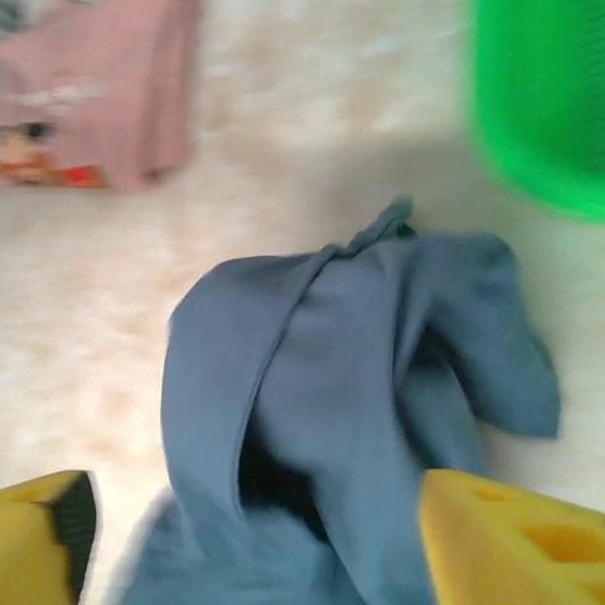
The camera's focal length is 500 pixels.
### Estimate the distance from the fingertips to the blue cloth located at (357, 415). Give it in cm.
11.7 centimeters

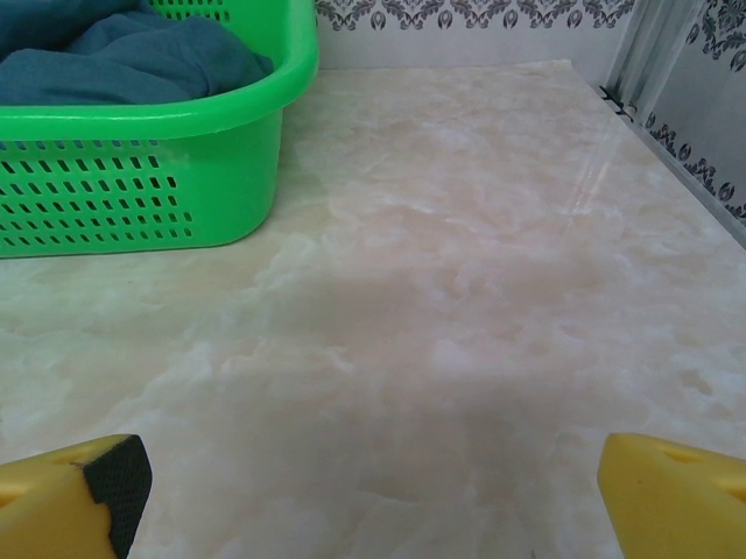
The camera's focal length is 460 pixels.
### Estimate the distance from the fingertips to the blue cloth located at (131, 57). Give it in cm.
26.2 centimeters

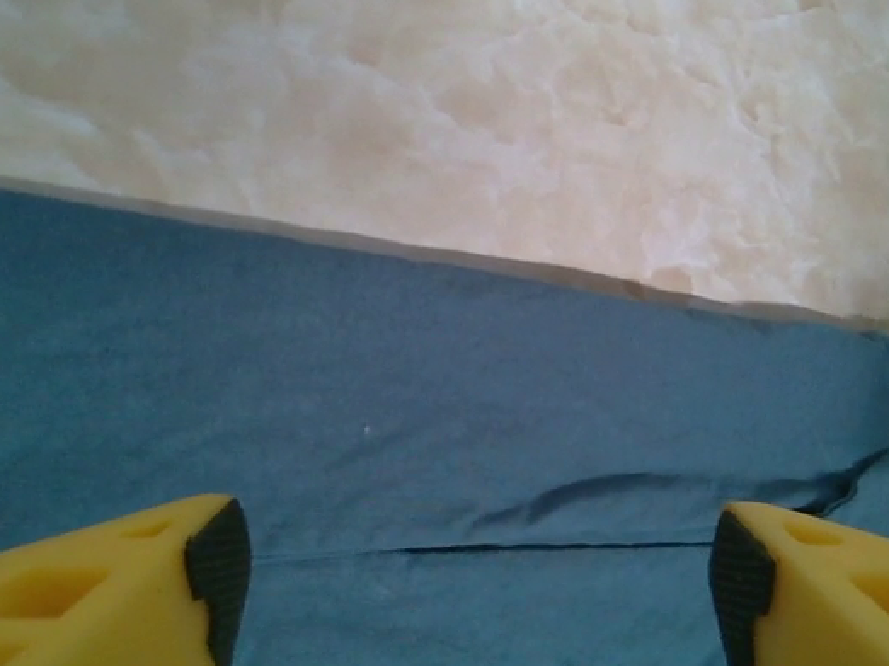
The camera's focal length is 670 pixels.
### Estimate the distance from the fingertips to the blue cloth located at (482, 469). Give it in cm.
14.5 centimeters

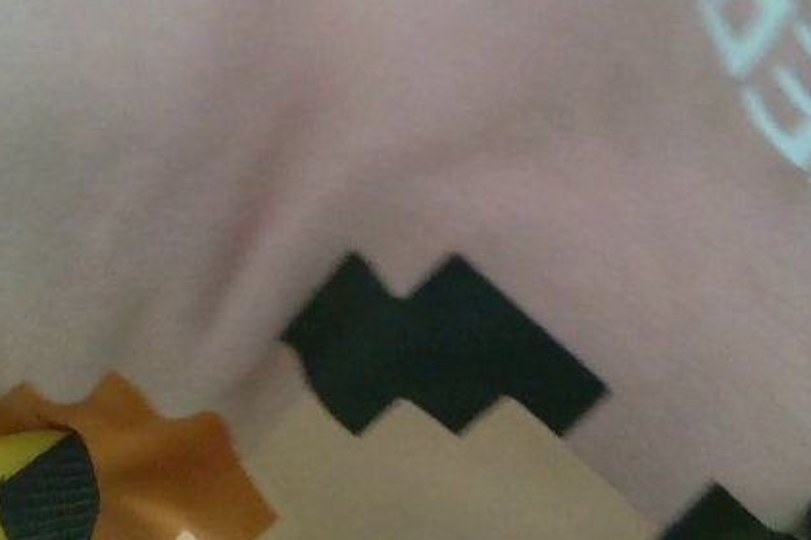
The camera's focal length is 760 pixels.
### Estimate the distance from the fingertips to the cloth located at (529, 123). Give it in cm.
4.4 centimeters

